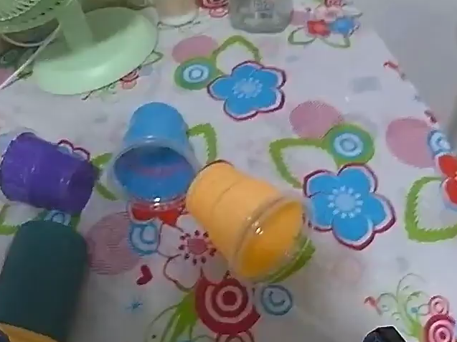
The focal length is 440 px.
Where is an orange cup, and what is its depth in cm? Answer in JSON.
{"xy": [254, 223], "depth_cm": 29.3}
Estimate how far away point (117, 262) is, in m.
0.375
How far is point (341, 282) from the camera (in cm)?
32.4
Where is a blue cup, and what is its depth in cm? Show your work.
Position in the image: (154, 168)
Edges: (139, 201), (178, 111)
Size in the image = √((178 - 139)² + (201 - 111)²) = 98 px
True size ≈ 8.9 cm
Depth = focal length · true size / size in the image = 440 · 8.9 / 98 = 40.0 cm
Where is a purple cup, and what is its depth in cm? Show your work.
Position in the image: (39, 174)
Edges: (32, 205), (60, 147)
Size in the image = √((60 - 32)² + (205 - 147)²) = 64 px
True size ≈ 5.9 cm
Depth = focal length · true size / size in the image = 440 · 5.9 / 64 = 40.6 cm
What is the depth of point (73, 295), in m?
0.351
